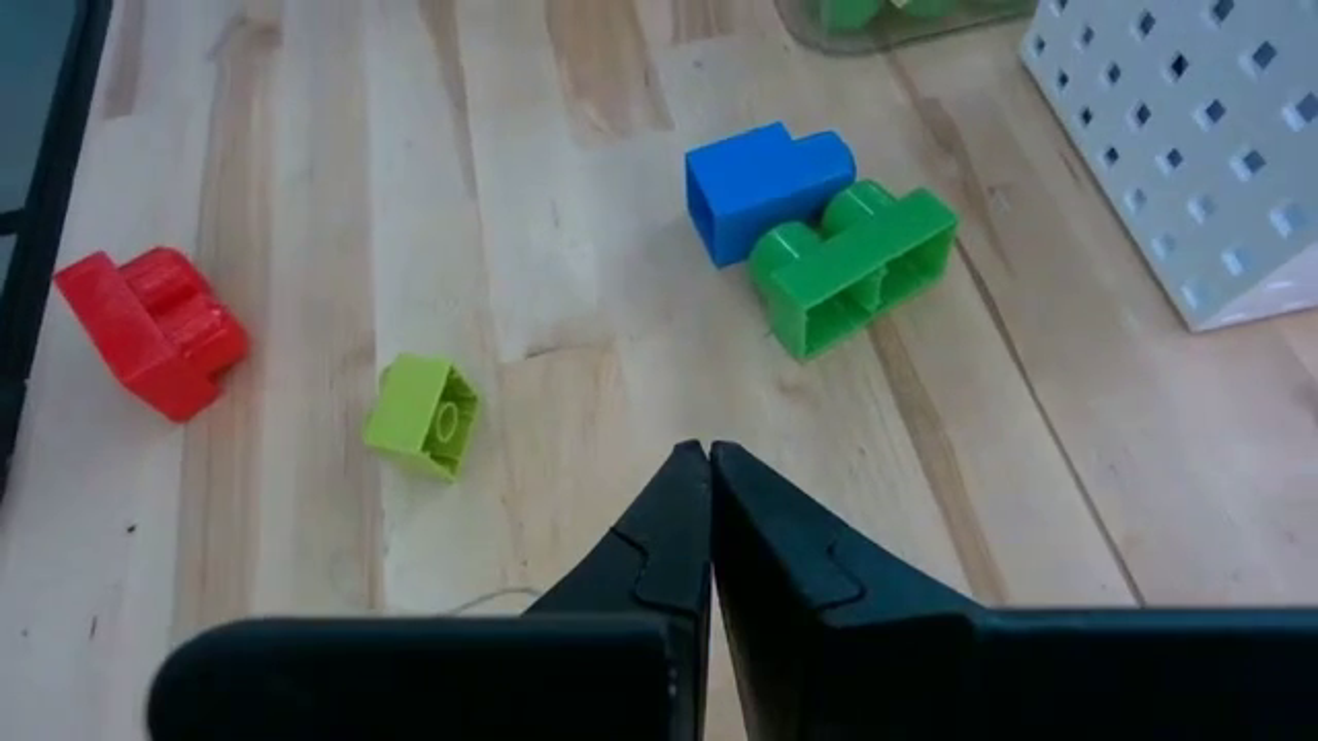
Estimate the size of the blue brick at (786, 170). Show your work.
Physical size ≈ 5.9 cm
Edges: (693, 217), (842, 143)
Size in pixels = √((842 − 693)² + (217 − 143)²) = 166 px
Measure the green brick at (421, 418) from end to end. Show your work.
Physical size ≈ 3.6 cm
Edges: (405, 468), (442, 359)
Size in pixels = √((442 − 405)² + (468 − 359)²) = 115 px
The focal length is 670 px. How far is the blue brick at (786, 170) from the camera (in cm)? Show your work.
Distance from the camera = focal length × physical size / size in pixels = 670 × 5.9 / 166 = 23.8 cm
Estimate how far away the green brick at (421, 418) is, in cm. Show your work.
Distance from the camera = focal length × physical size / size in pixels = 670 × 3.6 / 115 = 21.0 cm
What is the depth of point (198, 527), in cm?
23.0
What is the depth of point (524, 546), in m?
0.217
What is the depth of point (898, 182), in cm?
26.5
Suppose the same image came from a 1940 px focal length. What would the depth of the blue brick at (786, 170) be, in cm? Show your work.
Distance from the camera = focal length × physical size / size in pixels = 1940 × 5.9 / 166 = 69.0 cm
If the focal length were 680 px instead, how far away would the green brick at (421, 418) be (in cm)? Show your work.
Distance from the camera = focal length × physical size / size in pixels = 680 × 3.6 / 115 = 21.3 cm
